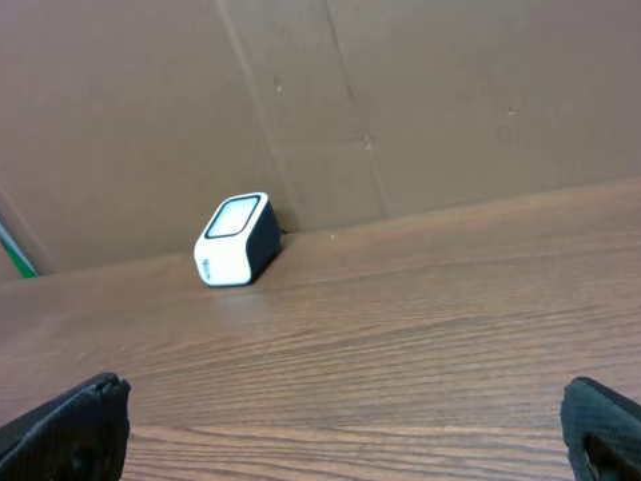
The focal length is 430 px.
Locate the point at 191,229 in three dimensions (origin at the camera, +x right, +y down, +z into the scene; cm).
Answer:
(-22.9, -2.0, 79.6)

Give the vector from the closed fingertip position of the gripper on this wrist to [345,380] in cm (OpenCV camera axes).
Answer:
(1.4, 8.4, 27.4)

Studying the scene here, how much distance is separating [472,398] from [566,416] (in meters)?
0.237

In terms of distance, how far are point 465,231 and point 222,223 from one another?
333mm

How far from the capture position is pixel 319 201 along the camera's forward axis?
676 mm

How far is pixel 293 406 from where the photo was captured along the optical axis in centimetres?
36.2

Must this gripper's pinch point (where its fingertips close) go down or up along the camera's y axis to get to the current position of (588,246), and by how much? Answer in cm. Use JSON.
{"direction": "up", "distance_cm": 2.8}

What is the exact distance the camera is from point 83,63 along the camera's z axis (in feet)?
2.295

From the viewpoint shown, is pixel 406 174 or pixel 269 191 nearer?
pixel 406 174

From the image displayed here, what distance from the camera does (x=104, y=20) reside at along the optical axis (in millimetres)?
649

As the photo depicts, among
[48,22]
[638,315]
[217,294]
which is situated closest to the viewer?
[638,315]

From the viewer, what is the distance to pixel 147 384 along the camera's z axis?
0.463m

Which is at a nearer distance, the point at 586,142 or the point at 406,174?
the point at 586,142

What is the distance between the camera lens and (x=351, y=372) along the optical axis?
14.80 inches

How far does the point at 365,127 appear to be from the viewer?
59.6 cm

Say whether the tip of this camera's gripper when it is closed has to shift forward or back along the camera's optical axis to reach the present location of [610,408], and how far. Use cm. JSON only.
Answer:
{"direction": "back", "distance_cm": 2.1}

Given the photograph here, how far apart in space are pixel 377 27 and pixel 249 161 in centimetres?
27.5

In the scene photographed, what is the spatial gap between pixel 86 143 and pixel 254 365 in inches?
22.46

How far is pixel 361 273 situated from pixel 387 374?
181 mm

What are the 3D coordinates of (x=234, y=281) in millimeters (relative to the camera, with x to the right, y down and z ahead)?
(-115, 55, 599)

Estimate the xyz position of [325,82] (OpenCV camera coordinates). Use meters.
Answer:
(0.007, -0.213, 0.583)

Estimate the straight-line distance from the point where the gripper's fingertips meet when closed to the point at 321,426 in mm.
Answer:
262

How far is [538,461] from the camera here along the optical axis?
0.249m

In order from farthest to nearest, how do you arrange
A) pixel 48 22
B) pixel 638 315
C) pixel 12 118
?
pixel 12 118, pixel 48 22, pixel 638 315

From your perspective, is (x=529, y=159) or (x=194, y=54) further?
(x=194, y=54)

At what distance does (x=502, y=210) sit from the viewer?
0.548 metres

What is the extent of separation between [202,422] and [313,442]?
0.375 feet
